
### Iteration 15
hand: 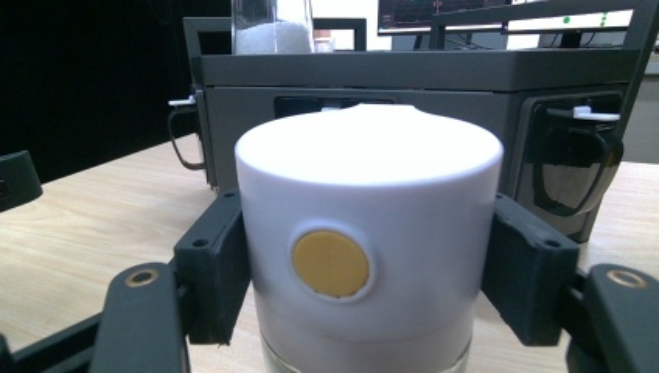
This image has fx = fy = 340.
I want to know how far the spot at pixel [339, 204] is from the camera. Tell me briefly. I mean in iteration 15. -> Depth: 6.1 centimeters.
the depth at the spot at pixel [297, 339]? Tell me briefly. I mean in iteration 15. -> 7.8 centimeters from the camera.

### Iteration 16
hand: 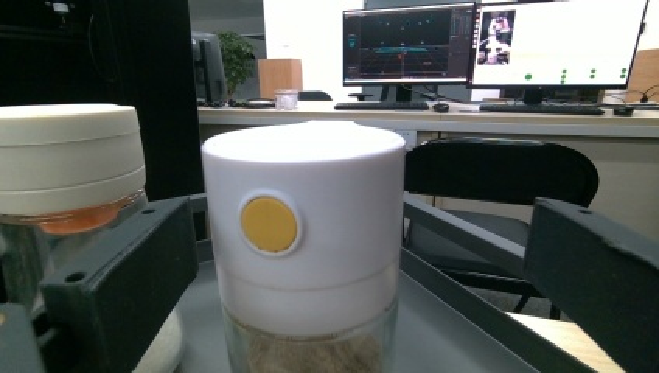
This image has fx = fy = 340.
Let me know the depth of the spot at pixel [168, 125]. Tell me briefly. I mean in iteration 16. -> Approximately 139.3 centimeters.
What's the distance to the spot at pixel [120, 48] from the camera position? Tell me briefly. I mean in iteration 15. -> Depth: 137.3 centimeters.
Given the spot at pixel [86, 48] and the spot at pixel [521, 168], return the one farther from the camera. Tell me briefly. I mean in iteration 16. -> The spot at pixel [86, 48] is farther.
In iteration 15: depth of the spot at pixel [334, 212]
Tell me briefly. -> Depth: 6.2 centimeters.
